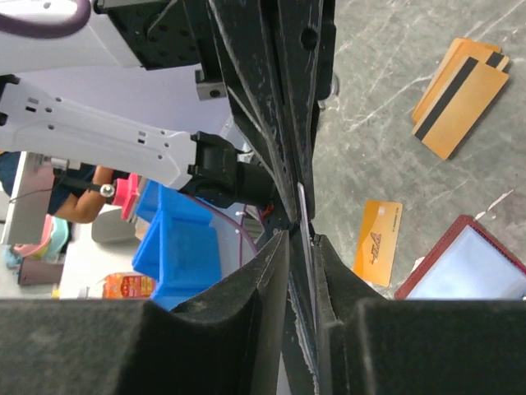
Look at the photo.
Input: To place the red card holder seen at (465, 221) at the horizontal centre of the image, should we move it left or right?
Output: left
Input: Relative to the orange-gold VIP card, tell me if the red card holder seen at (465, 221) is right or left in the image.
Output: right
